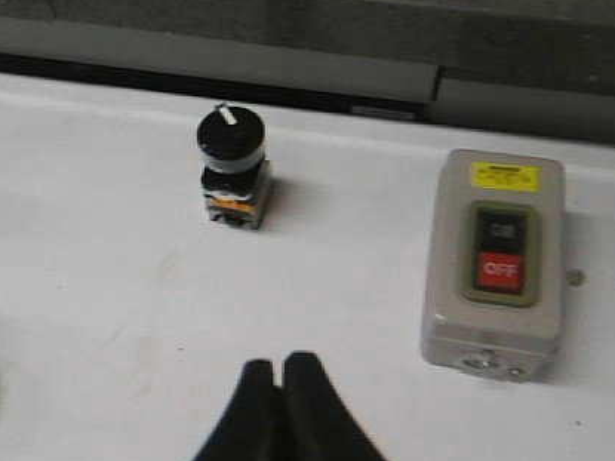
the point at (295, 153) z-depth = 43.2 cm
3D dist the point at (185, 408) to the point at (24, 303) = 10.7 cm
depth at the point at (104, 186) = 42.1 cm
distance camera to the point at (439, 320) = 32.4 cm
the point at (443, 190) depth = 36.2 cm
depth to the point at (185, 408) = 35.2 cm
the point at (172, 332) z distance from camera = 37.2 cm
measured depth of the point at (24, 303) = 38.2 cm
